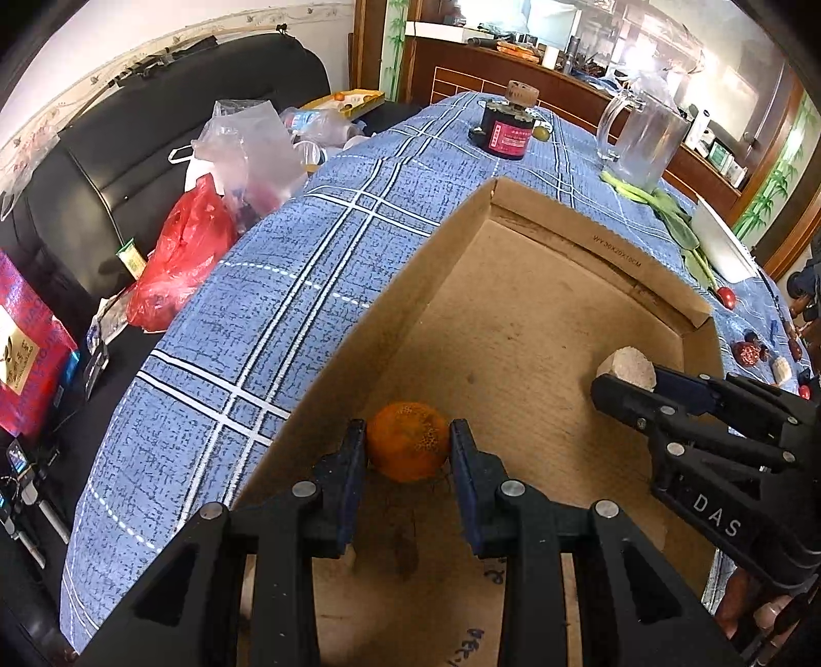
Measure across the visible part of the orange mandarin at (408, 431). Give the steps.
Real span ≈ 3.0 cm
Endpoints: (408, 401), (408, 483)
Span in the image = 483 - 401 = 82 px
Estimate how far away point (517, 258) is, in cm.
20.0
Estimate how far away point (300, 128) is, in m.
0.65
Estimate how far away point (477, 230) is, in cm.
20.6
